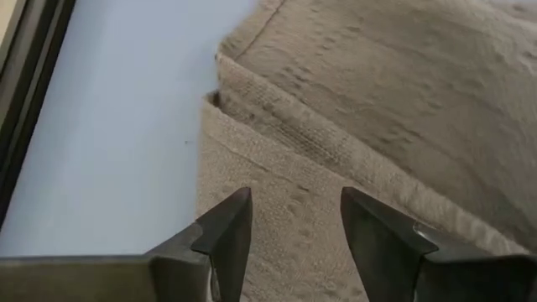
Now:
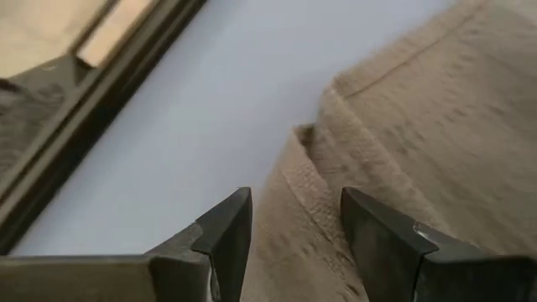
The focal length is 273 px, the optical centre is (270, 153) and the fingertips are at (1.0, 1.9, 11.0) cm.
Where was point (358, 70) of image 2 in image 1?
[239, 30]
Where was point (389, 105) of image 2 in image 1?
[274, 52]
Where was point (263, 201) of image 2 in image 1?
[202, 167]
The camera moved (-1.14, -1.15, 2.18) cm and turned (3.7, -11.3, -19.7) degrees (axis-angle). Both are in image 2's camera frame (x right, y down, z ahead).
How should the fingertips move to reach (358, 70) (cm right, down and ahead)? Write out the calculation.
In image 1: (239, 30)
Lens distortion: small
Without the rotation = (239, 30) rotated by (-3.7, 11.3, 19.7) degrees = (332, 55)
Shift in x = 332 - 358 = -26 px
Pixels from centre = 332 - 270 = 62 px
Depth = (focal length · move right - pixels from centre · move ahead) / shift = (273 · (-1.14) - 62 · 2.18) / (-26) = (-311.22 - 135.16) / (-26) = -446.38 / (-26) = 17.2 cm
Right of the camera = (x - centre x) · depth / focal length = (358 - 270) · 17.2 / 273 = 5.5 cm
Down from the camera = (y - centre y) · depth / focal length = (70 - 153) · 17.2 / 273 = -5.2 cm
From the fingertips = (right, down, depth) - fingertips = (5.5, -5.2, 17.2) - (1.0, 1.9, 11.0) = (4.5, -7.1, 6.2) cm
Between the fingers? no
